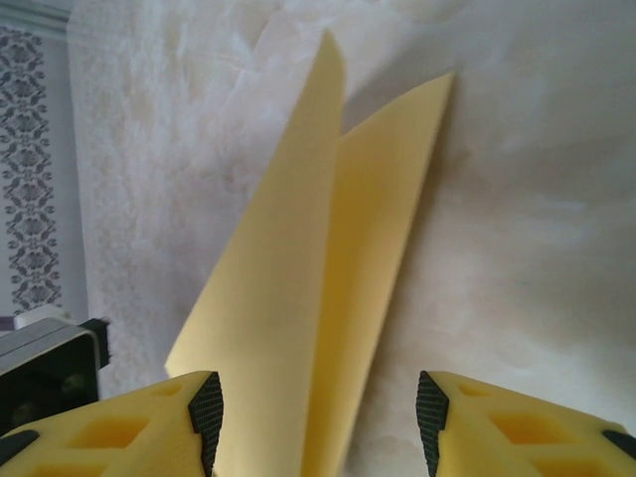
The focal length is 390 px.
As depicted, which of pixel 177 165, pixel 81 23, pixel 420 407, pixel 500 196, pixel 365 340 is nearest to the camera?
pixel 420 407

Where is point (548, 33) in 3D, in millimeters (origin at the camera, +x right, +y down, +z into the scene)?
(60, -55, 101)

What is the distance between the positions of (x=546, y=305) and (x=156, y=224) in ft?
1.087

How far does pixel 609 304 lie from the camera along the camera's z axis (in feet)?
0.311

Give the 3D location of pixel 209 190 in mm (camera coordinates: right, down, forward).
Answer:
(-74, -36, 267)

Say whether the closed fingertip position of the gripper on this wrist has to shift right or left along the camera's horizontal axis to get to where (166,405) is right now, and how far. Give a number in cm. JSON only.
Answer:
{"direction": "left", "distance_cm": 2.9}

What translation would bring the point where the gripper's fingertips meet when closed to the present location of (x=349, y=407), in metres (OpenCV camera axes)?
(0.012, 0.032, 0.065)

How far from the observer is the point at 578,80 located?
0.097 metres

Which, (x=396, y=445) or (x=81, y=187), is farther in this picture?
(x=81, y=187)

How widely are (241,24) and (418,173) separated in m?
0.153

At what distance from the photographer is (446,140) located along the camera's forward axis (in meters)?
0.126

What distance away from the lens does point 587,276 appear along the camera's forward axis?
98 mm

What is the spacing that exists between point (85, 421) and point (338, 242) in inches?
4.24

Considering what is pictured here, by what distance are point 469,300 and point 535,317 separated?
0.065 ft

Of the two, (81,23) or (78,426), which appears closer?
(78,426)

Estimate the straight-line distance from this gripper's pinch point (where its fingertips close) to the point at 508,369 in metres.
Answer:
0.060

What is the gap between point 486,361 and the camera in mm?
121

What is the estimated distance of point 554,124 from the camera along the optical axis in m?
0.102

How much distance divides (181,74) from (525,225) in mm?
271

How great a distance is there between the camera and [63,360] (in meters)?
0.151

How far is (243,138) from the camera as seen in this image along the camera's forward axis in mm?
225

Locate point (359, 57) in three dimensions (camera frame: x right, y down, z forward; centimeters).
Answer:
(1.6, -7.3, 15.3)

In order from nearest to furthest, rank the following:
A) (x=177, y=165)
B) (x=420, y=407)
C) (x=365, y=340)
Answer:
(x=420, y=407), (x=365, y=340), (x=177, y=165)

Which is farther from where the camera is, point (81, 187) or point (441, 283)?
point (81, 187)

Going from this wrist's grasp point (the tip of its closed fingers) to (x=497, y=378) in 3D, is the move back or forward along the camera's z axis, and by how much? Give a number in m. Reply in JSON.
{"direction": "forward", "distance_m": 0.025}

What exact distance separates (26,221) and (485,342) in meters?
0.782

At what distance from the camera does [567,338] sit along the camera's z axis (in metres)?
0.103
